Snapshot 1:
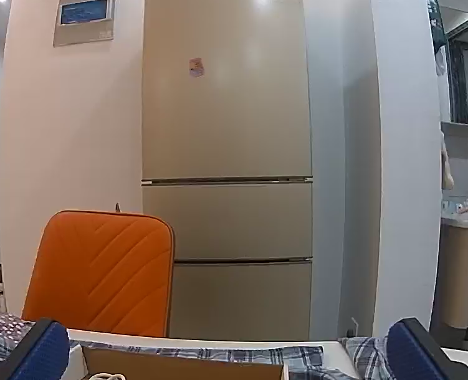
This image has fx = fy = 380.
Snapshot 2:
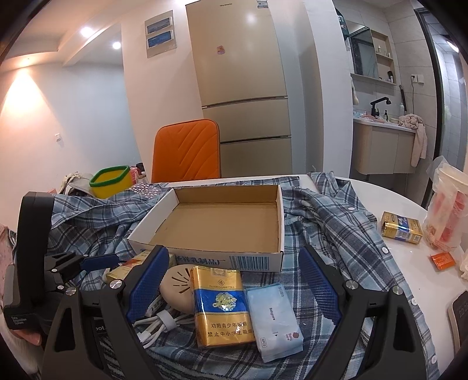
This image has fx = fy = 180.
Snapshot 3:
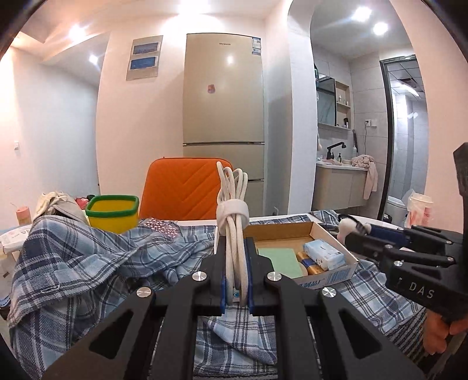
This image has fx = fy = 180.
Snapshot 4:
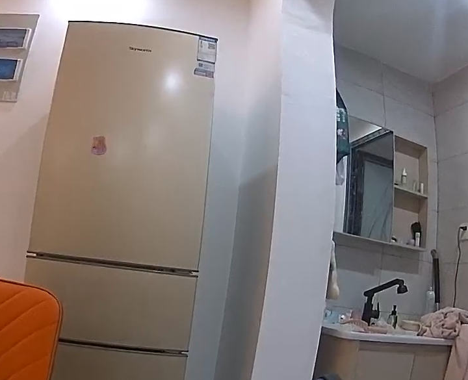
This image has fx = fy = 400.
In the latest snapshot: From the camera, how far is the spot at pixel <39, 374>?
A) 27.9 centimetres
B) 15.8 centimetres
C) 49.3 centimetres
C
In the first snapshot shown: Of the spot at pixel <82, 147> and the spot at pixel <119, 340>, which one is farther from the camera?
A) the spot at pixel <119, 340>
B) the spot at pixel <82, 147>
B
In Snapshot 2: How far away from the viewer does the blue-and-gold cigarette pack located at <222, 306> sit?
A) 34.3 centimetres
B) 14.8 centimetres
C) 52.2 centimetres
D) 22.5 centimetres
B
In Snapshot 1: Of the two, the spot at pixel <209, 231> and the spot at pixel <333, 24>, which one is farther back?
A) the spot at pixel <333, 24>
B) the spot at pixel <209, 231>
A
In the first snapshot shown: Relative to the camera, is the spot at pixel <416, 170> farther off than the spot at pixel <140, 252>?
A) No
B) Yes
B
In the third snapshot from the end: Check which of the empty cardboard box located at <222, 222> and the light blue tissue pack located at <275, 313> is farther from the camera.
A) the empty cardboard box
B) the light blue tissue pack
A
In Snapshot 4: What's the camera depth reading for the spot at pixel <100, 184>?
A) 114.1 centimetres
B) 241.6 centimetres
A
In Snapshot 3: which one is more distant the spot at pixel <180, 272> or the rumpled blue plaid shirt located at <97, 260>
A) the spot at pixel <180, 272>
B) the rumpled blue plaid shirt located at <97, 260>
A
